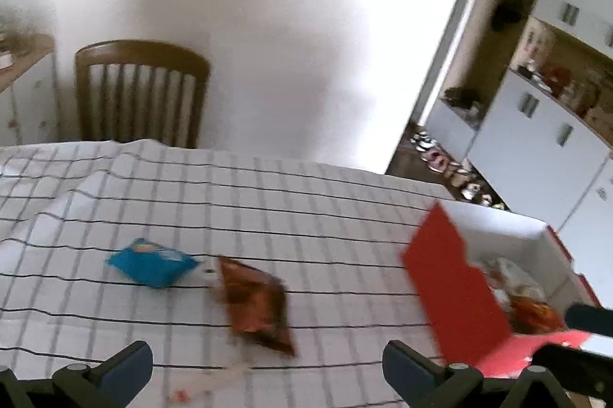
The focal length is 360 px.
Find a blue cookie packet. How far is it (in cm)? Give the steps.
Location: (153, 264)
Edges: (144, 284), (158, 244)
Size in the image = sqrt((158 - 144)^2 + (284 - 244)^2) = 42 px
Physical size: about 4.4 cm
Depth = focal length * physical size / size in the image = 360 * 4.4 / 42 = 37.7 cm
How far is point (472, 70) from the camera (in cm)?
238.2
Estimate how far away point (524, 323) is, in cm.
41.0
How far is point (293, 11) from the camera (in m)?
0.902
